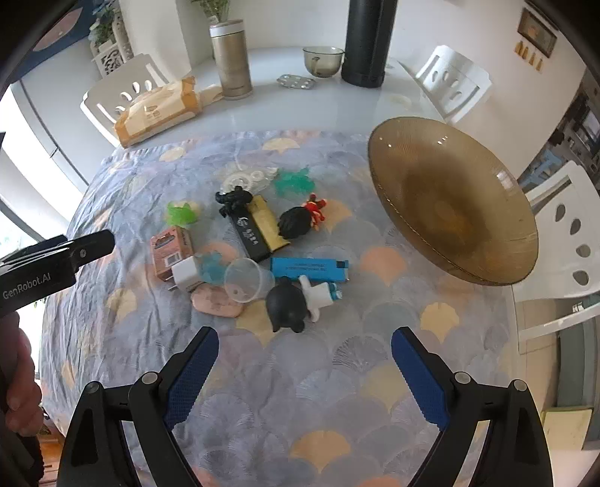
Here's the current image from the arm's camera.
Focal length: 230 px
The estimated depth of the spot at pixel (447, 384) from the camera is 62 millimetres.
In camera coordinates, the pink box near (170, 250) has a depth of 232 millimetres.
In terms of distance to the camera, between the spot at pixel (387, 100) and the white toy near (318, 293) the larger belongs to the spot at pixel (387, 100).
